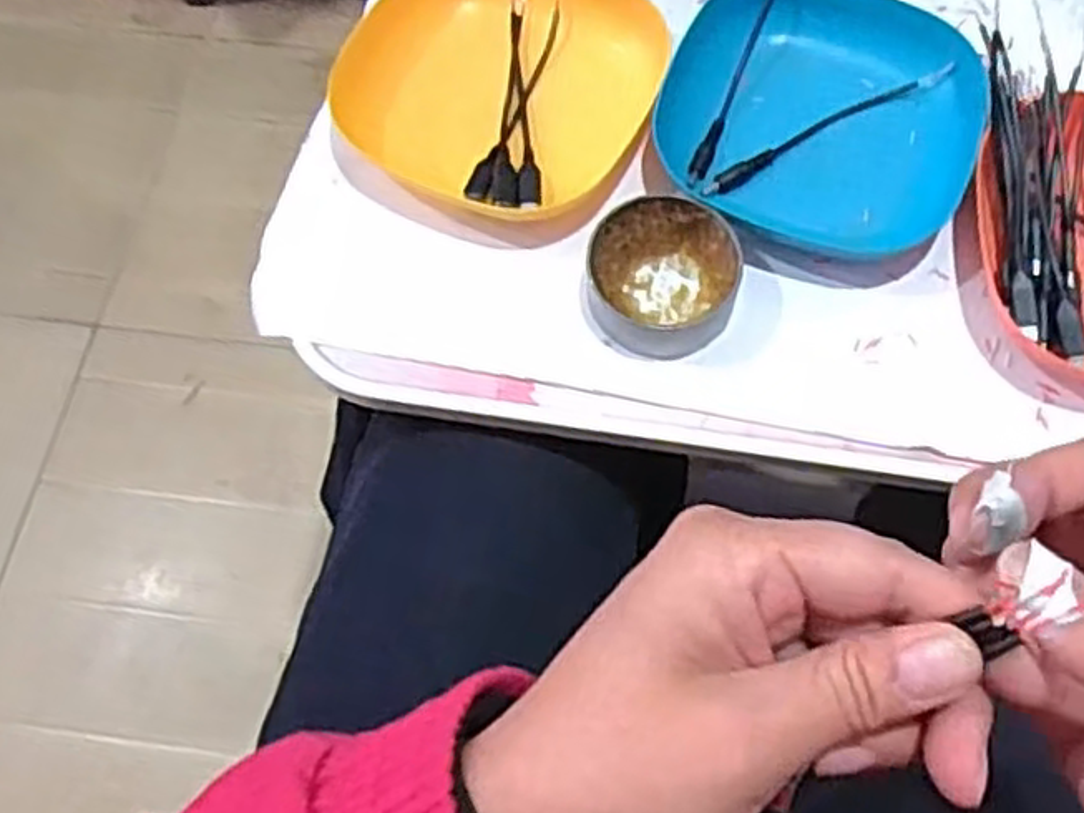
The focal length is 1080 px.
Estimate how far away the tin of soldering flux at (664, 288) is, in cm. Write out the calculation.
Endpoints: (665, 194), (665, 360)
Actual span ≈ 7.1 cm
Span in the image = 360 - 194 = 166 px
Depth = focal length × actual span / span in the image = 1080 × 7.1 / 166 = 46.2 cm
